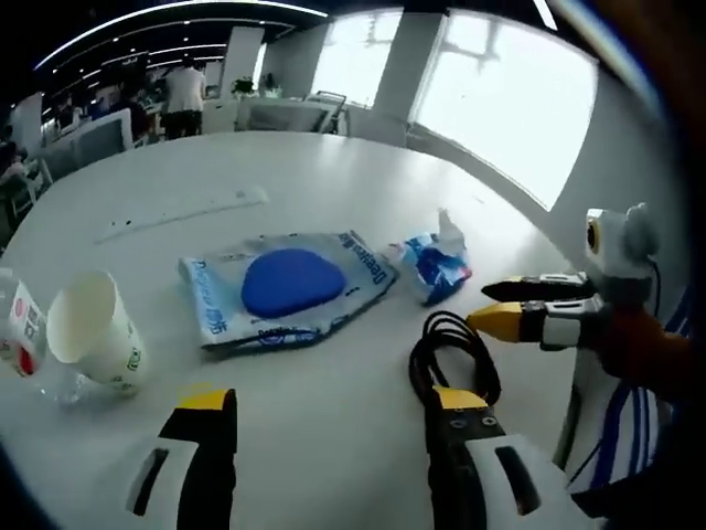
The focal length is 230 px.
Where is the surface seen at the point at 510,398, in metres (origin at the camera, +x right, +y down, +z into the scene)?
(0.189, 0.134, 0.190)

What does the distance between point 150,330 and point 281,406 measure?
147mm

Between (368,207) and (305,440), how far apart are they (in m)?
0.350

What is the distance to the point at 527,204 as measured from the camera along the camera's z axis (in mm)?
1360

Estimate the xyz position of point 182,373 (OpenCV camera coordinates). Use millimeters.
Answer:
(-135, 79, 151)

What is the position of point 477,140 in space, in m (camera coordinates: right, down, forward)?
(1.208, -1.251, 1.587)

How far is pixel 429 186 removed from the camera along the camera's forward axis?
1.788 feet

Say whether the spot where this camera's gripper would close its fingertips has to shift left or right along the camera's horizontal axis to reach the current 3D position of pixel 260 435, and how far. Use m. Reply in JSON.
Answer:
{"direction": "left", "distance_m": 0.059}

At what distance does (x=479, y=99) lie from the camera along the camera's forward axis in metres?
1.360

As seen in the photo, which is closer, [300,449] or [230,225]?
[300,449]

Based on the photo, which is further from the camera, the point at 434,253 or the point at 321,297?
the point at 434,253

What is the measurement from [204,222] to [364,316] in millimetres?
249

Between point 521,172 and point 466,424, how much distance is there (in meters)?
2.136

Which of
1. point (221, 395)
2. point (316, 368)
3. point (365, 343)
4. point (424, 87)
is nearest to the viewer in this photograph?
point (221, 395)

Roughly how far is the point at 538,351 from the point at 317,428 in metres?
0.324

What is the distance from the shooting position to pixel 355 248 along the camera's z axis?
0.918 ft

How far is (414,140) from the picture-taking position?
2050mm

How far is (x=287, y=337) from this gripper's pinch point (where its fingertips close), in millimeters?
81

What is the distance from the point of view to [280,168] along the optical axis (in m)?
0.432

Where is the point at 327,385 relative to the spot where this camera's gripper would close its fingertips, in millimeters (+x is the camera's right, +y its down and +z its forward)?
(-11, 36, 53)

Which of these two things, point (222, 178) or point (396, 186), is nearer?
point (222, 178)

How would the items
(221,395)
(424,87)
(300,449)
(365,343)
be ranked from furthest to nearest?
(424,87)
(365,343)
(300,449)
(221,395)

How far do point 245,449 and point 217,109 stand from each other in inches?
109.58

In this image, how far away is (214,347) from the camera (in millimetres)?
176

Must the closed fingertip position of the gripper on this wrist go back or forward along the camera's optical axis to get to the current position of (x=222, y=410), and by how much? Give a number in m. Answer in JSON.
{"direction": "back", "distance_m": 0.048}

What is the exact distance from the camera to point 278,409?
15.6 cm

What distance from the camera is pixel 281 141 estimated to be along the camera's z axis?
57.2 centimetres
